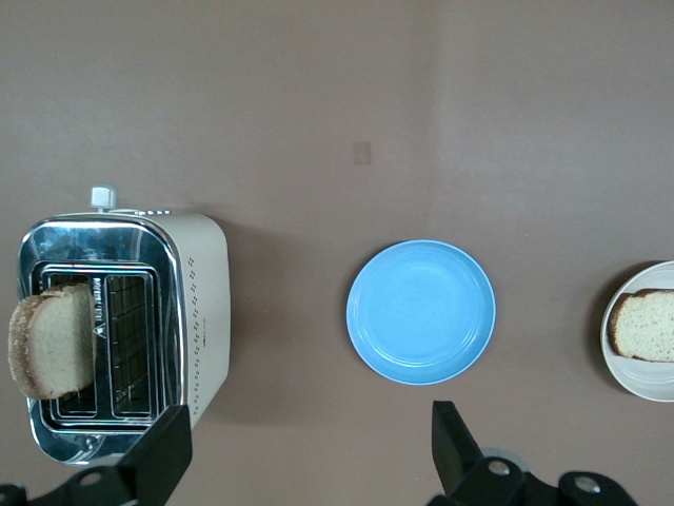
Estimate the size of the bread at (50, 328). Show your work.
True size ≈ 9.7 cm
Edges: (50, 289), (52, 398)
Size in the image = √((52 - 50)² + (398 - 289)²) = 109 px
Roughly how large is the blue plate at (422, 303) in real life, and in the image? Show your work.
True size ≈ 19.9 cm
Edges: (347, 312), (495, 312)
Size in the image = 495 - 347 = 148 px
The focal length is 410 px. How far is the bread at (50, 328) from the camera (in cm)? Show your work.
Distance = focal length × true size / size in the image = 410 × 9.7 / 109 = 36.5 cm
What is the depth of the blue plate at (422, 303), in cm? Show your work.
Distance = focal length × true size / size in the image = 410 × 19.9 / 148 = 55.1 cm
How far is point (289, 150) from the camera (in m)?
0.536
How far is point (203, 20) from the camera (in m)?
0.515
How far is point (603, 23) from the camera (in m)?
0.519
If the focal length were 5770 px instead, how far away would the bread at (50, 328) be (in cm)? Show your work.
Distance = focal length × true size / size in the image = 5770 × 9.7 / 109 = 513.5 cm
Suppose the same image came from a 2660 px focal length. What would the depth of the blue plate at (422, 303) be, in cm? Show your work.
Distance = focal length × true size / size in the image = 2660 × 19.9 / 148 = 357.7 cm
